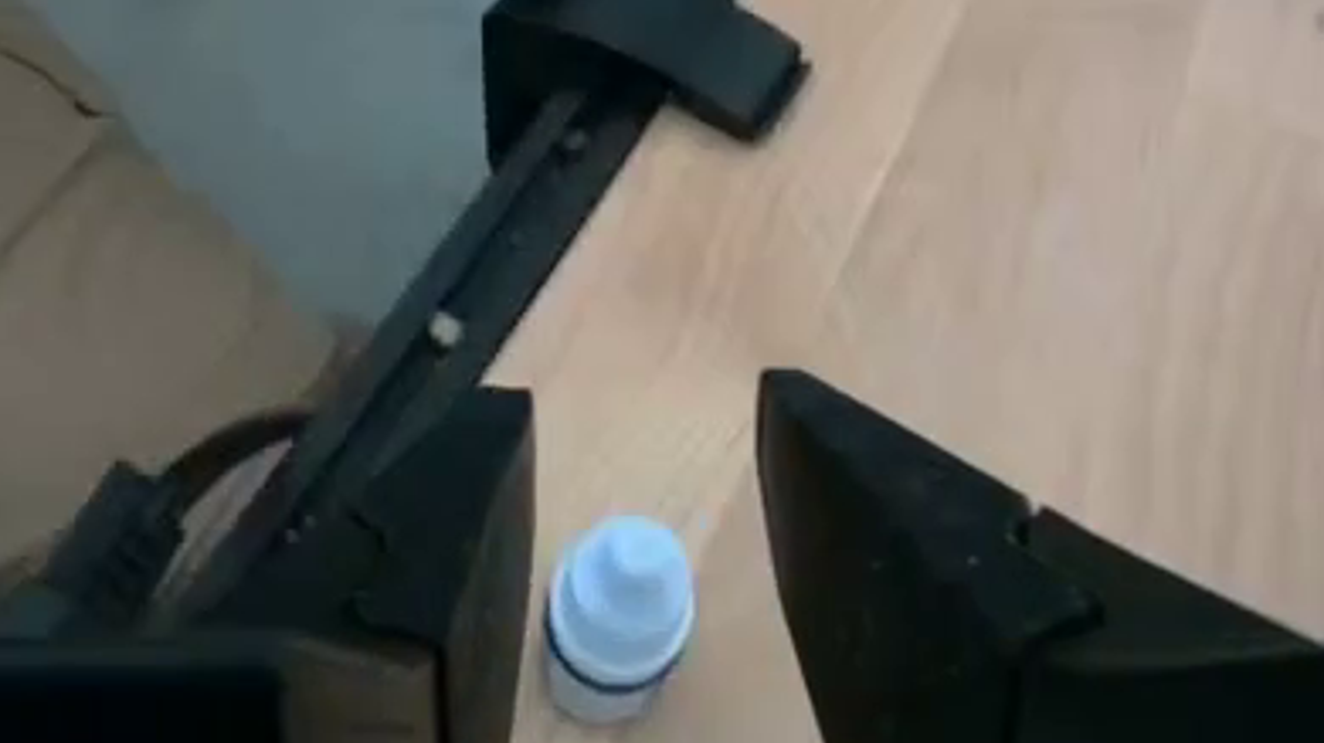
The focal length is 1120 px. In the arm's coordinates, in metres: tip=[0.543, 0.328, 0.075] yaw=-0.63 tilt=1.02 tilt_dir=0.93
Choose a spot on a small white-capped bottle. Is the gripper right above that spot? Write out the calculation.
Small white-capped bottle: at (612, 612)
Where the gripper would land: (632, 496)
Offset right in the image ≈ -0.002 m
Offset up in the image ≈ -0.013 m
Image right, in the arm's axes = (cos(yaw), sin(yaw)) = (cos(-0.63), sin(-0.63)) = (0.808, -0.589)
Image up, in the arm's axes = (-sin(yaw), cos(yaw)) = (0.589, 0.808)
Move = offset right × image right + offset up × image up = -0.002 × (0.808, -0.589) + (-0.013) × (0.589, 0.808) = (-0.009, -0.009) m
Target = tip + move = (0.543, 0.328) + (-0.009, -0.009) = (0.534, 0.319) m
Distance to move = √((-0.009)² + (-0.009)²) = 0.013 m
Lined up (within 0.02 m)? 0.013 < 0.02, so yes
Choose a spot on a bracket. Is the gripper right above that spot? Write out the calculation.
Bracket: at (639, 28)
Where the gripper would land: (632, 496)
Offset right in the image ≈ 0.009 m
Offset up in the image ≈ 0.106 m
Image right, in the arm's axes = (cos(yaw), sin(yaw)) = (cos(-0.63), sin(-0.63)) = (0.808, -0.589)
Image up, in the arm's axes = (-sin(yaw), cos(yaw)) = (0.589, 0.808)
Move = offset right × image right + offset up × image up = 0.009 × (0.808, -0.589) + 0.106 × (0.589, 0.808) = (0.070, 0.080) m
Target = tip + move = (0.543, 0.328) + (0.070, 0.080) = (0.613, 0.408) m
Distance to move = √(0.070² + 0.080²) = 0.106 m
Lined up (within 0.02 m)? 0.106 ≥ 0.02, so no
